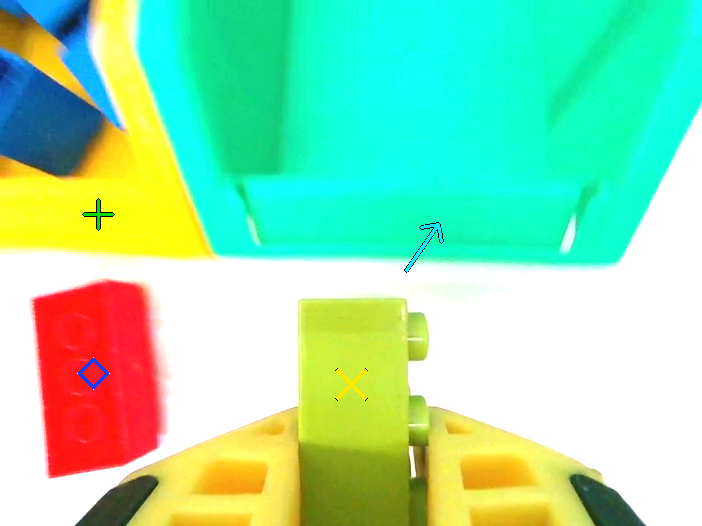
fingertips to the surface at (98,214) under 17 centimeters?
yep
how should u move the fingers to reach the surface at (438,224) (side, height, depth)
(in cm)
right 2.4 centimeters, then up 3.1 centimeters, then forward 4.4 centimeters
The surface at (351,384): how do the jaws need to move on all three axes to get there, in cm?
left 0.1 centimeters, then up 1.9 centimeters, then back 0.8 centimeters
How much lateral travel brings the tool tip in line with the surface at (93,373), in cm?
left 9.0 centimeters
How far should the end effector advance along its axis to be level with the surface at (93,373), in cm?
4.9 centimeters
